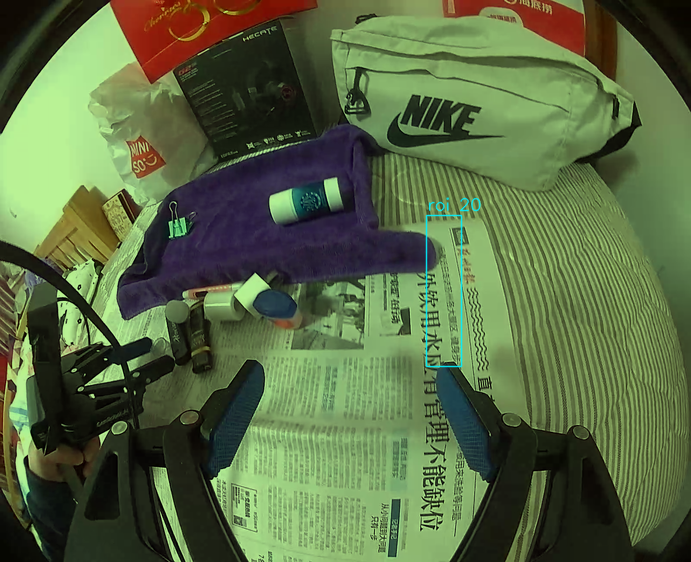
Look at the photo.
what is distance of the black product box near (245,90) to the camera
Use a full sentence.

From the viewpoint of this photo, the black product box near (245,90) is 0.314 metres away.

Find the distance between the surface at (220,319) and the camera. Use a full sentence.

The camera sees the surface at (220,319) at a depth of 0.225 metres.

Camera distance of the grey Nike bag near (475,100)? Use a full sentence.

The grey Nike bag near (475,100) sits 0.201 metres from the camera.

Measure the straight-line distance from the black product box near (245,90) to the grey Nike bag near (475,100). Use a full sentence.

A straight line from the black product box near (245,90) to the grey Nike bag near (475,100) would be 0.348 metres long.

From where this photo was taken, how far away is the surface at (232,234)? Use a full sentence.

Along the camera's viewing axis, the surface at (232,234) is 0.300 metres out.

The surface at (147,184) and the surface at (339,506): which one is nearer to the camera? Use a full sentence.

Between the surface at (147,184) and the surface at (339,506), the one closer to the camera is the surface at (339,506).

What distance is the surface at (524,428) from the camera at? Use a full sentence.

Judging by eye, the surface at (524,428) is 0.063 metres from the camera.

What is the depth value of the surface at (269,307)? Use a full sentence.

The surface at (269,307) lies at roughly 0.198 metres from the camera.

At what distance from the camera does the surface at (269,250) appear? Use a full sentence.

From the viewpoint of this photo, the surface at (269,250) is 0.223 metres away.

